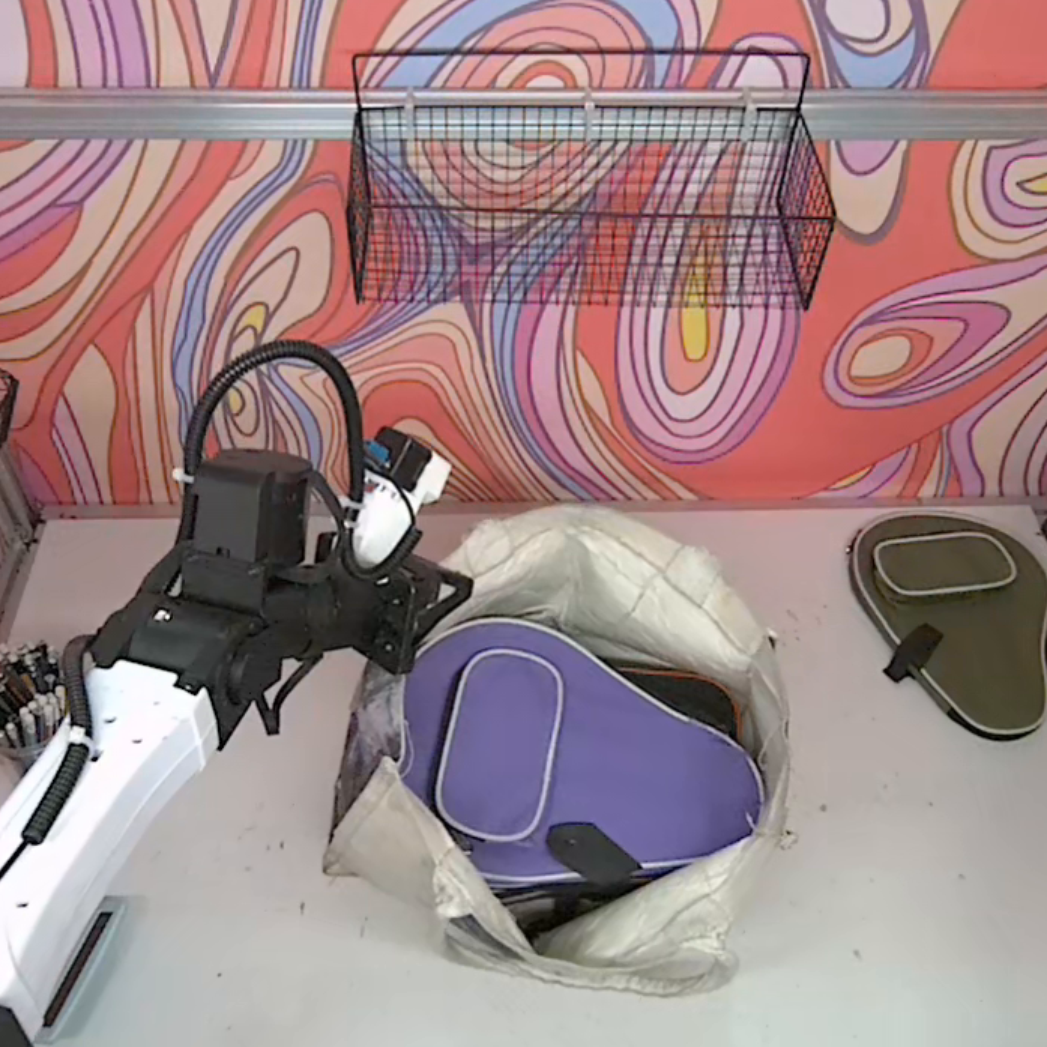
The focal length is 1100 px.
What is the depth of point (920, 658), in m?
1.079
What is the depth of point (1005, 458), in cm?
122.7
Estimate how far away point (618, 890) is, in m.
0.778
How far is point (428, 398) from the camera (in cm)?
115.6
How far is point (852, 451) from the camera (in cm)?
121.6
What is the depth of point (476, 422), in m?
1.178
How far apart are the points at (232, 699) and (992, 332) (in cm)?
88.9
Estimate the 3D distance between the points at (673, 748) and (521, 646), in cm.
13.8
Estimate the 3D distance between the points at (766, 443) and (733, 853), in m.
0.593
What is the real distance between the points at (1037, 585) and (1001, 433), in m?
0.180
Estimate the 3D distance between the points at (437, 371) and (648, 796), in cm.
53.7
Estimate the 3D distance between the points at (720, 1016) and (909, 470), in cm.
67.0
